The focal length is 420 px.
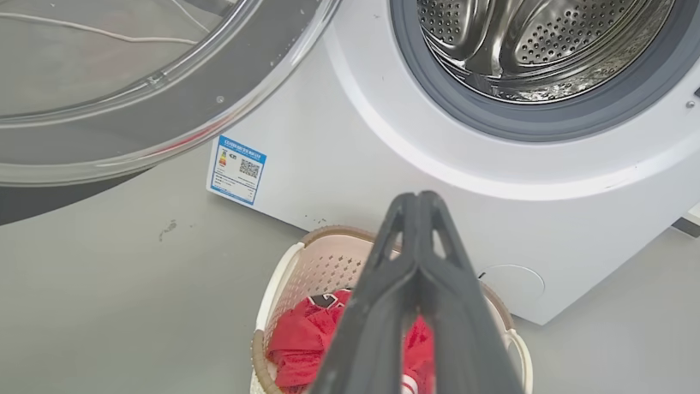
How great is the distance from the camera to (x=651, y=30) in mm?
412

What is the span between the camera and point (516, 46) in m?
0.80

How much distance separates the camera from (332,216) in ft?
2.15

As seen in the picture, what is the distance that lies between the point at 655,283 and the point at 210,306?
3.246 ft

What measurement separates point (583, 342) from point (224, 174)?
2.304ft

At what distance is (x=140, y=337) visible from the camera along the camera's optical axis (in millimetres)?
555

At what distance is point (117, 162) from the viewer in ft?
0.92

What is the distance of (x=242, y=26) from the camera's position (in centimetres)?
32.3

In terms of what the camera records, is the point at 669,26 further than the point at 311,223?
No

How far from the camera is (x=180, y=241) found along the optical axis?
2.167ft

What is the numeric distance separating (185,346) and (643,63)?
64.5 cm

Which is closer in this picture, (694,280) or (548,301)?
(548,301)

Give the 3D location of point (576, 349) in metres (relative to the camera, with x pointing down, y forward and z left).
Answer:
(0.286, 0.725, -0.415)

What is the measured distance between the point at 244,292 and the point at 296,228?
0.14 metres

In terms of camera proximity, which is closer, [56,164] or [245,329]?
[56,164]

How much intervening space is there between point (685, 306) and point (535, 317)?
54.6 centimetres

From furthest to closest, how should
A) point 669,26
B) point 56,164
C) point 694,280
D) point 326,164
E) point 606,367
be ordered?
1. point 694,280
2. point 606,367
3. point 326,164
4. point 669,26
5. point 56,164

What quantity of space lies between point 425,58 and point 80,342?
514 mm

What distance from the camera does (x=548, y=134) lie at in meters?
0.49

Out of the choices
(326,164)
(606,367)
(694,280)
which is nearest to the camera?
(326,164)

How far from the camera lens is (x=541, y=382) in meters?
0.66

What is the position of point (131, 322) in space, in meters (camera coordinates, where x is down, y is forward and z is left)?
(0.153, 0.564, 0.263)

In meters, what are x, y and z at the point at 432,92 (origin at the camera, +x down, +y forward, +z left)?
(-0.128, 0.501, -0.100)
